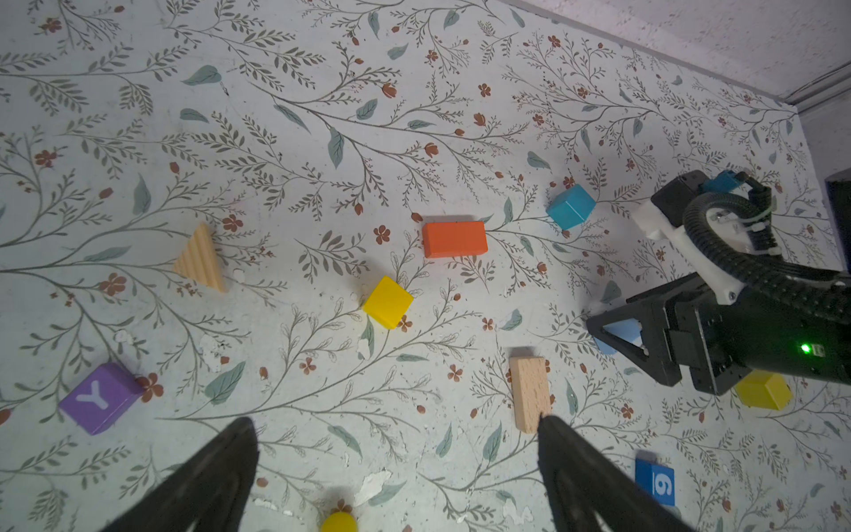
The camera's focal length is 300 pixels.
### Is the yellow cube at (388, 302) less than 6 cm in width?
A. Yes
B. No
A. Yes

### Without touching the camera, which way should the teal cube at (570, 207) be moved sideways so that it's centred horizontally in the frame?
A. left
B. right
A. left

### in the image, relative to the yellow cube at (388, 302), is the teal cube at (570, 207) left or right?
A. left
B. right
B. right

